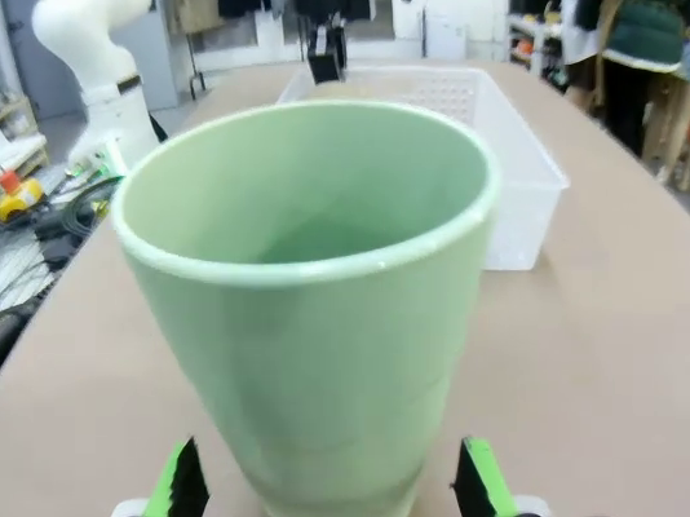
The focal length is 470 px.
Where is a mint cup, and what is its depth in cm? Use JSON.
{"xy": [310, 330], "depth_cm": 7.8}
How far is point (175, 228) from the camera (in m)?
0.12
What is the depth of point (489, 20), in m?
3.20
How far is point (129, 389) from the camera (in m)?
0.26
